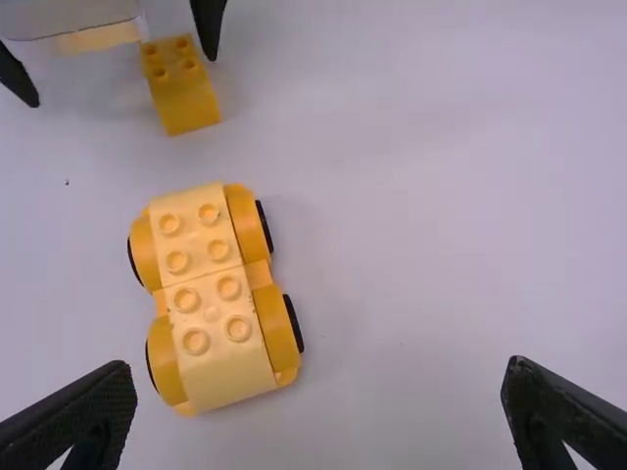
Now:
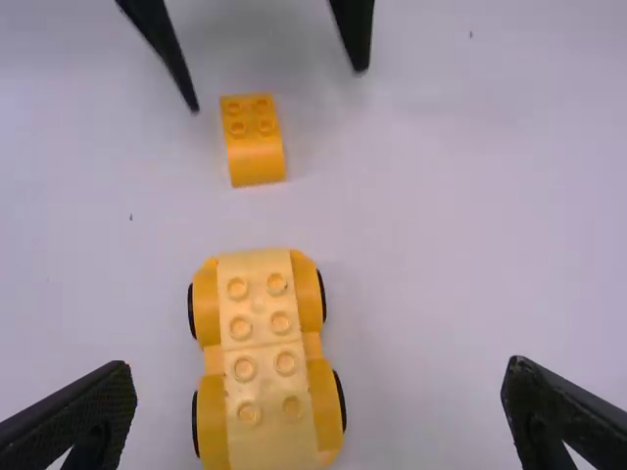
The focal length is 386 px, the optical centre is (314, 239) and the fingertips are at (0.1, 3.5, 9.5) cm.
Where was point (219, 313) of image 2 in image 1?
[156, 252]
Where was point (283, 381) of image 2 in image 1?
[227, 306]
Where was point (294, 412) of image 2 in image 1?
[241, 334]
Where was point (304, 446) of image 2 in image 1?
[257, 367]
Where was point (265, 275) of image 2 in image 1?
[197, 207]
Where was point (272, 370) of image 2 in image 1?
[215, 297]
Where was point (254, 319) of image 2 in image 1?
[190, 251]
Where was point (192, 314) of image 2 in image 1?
[133, 260]
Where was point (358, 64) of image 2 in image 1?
out of view
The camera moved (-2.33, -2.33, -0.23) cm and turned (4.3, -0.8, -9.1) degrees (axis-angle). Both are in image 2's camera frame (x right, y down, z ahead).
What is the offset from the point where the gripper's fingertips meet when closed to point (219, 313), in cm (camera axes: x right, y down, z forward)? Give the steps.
Same point in image 1: (156, 252)
Lens distortion: small
Corrected for the turn = (156, 252) rotated by (-4.3, 0.8, 9.1) degrees = (159, 256)
Disparity in x = 159 − 219 = -60 px
Pixels from centre = 159 − 314 = -155 px
Depth = (focal length × move right − pixels from centre × move ahead) / disparity = (386 × (-2.33) − (-155) × (-0.23)) / (-60) = (-899.38 − 35.65) / (-60) = -935.03 / (-60) = 15.6 cm
Right of the camera = (x − centre x) × depth / focal length = (219 − 314) × 15.6 / 386 = -3.8 cm
Down from the camera = (y − centre y) × depth / focal length = (313 − 239) × 15.6 / 386 = 3.0 cm
From the fingertips = (right, down, depth) − fingertips = (-3.8, 3.0, 15.6) − (0.1, 3.5, 9.5) = (-3.9, -0.5, 6.1) cm
If I closed now, would that point be between the fingertips? no
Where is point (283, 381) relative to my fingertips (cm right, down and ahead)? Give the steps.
Same point in image 1: (227, 306)
Lens distortion: small
Corrected for the turn = (227, 306) rotated by (-4.3, 0.8, 9.1) degrees = (219, 321)
Disparity in x = 219 − 283 = -64 px
Pixels from centre = 219 − 314 = -95 px
Depth = (focal length × move right − pixels from centre × move ahead) / disparity = (386 × (-2.33) − (-95) × (-0.23)) / (-64) = (-899.38 − 21.85) / (-64) = -921.23 / (-64) = 14.4 cm
Right of the camera = (x − centre x) × depth / focal length = (283 − 314) × 14.4 / 386 = -1.2 cm
Down from the camera = (y − centre y) × depth / focal length = (381 − 239) × 14.4 / 386 = 5.3 cm
From the fingertips = (right, down, depth) − fingertips = (-1.2, 5.3, 14.4) − (0.1, 3.5, 9.5) = (-1.3, 1.8, 4.9) cm
If I closed now, would that point be between the fingertips? no
